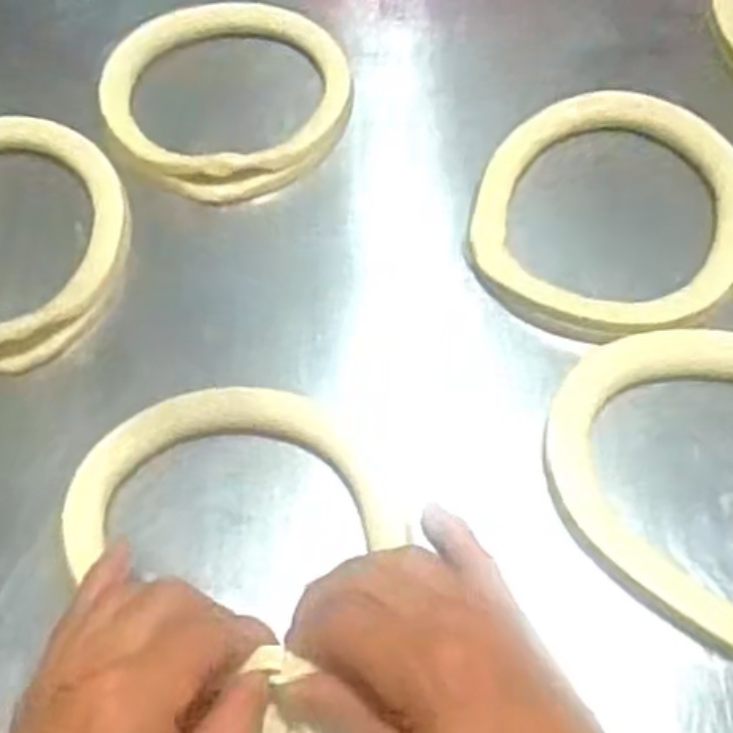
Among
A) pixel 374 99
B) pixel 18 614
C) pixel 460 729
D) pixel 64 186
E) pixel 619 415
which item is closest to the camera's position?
pixel 460 729

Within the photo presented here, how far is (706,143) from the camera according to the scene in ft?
1.938

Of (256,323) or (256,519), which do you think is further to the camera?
(256,323)

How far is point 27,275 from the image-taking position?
1.837 feet

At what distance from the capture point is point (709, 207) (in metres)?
0.575

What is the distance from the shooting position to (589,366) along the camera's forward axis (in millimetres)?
527

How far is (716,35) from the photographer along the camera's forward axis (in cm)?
66.8

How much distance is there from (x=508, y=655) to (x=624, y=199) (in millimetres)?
292

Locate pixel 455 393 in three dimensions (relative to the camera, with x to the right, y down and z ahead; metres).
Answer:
(0.045, 0.013, 0.526)

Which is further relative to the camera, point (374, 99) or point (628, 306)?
point (374, 99)

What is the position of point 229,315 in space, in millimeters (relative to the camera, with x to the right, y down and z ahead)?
(-72, -27, 560)

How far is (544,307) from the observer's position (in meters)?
0.550

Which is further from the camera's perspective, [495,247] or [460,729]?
[495,247]

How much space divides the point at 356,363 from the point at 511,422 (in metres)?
0.088

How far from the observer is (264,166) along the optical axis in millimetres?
593

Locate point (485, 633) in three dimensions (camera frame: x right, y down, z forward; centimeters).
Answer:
(4.4, 9.9, 39.4)

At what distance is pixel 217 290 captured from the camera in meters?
0.568

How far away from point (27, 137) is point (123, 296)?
127 millimetres

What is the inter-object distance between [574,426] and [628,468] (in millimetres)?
32

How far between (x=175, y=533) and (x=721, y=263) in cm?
31.3

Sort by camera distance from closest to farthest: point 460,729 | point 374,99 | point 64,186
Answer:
point 460,729 < point 64,186 < point 374,99

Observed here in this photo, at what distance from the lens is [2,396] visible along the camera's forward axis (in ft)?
1.715

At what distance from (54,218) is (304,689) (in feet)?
0.984
